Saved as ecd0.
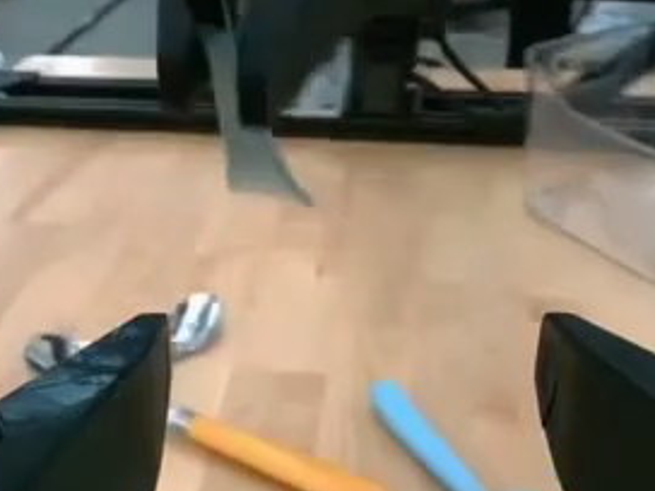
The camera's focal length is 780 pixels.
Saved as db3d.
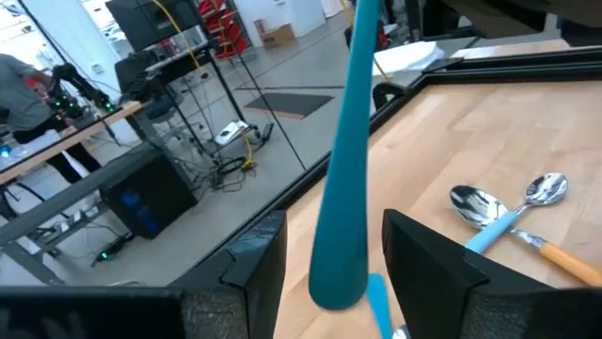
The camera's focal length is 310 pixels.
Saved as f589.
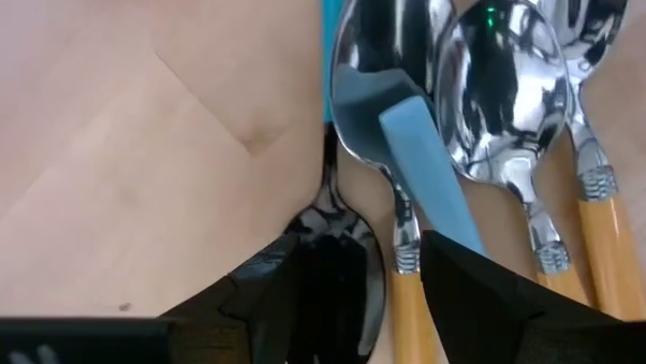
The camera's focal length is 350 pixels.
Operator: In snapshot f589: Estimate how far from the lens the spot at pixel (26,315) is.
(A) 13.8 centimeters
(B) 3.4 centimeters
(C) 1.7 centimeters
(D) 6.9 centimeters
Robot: (A) 13.8 centimeters
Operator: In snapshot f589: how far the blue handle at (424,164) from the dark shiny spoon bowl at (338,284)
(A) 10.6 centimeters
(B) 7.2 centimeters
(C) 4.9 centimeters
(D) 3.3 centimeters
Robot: (C) 4.9 centimeters
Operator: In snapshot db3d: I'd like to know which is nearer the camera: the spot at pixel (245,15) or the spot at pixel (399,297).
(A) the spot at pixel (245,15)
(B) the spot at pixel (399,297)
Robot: (B) the spot at pixel (399,297)
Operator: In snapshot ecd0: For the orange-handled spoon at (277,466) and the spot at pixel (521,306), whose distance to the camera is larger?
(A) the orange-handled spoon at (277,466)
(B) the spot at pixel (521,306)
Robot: (B) the spot at pixel (521,306)
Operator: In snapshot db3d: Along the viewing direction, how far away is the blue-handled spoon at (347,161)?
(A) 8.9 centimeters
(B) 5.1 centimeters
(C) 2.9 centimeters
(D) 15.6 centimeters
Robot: (A) 8.9 centimeters
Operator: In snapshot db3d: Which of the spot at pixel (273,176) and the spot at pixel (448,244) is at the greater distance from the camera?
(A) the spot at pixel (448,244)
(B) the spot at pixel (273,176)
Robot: (B) the spot at pixel (273,176)
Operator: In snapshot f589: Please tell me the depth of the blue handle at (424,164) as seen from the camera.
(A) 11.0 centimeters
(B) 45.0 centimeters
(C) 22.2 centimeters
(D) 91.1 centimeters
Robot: (A) 11.0 centimeters
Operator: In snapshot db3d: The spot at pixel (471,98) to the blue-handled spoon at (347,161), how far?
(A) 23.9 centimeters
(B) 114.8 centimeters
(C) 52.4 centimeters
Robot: (C) 52.4 centimeters
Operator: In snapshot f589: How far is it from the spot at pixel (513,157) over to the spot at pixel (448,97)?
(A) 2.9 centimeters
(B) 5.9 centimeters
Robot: (A) 2.9 centimeters
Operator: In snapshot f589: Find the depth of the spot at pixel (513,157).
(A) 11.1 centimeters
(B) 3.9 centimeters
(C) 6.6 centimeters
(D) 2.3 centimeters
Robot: (A) 11.1 centimeters
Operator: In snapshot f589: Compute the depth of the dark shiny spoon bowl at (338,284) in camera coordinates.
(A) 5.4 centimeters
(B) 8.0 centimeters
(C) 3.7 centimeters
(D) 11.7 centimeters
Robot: (D) 11.7 centimeters
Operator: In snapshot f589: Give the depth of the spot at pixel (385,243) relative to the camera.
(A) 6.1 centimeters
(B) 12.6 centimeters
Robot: (B) 12.6 centimeters
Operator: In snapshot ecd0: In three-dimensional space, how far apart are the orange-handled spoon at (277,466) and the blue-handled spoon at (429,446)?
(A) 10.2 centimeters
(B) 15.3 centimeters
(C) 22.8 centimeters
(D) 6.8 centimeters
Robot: (D) 6.8 centimeters
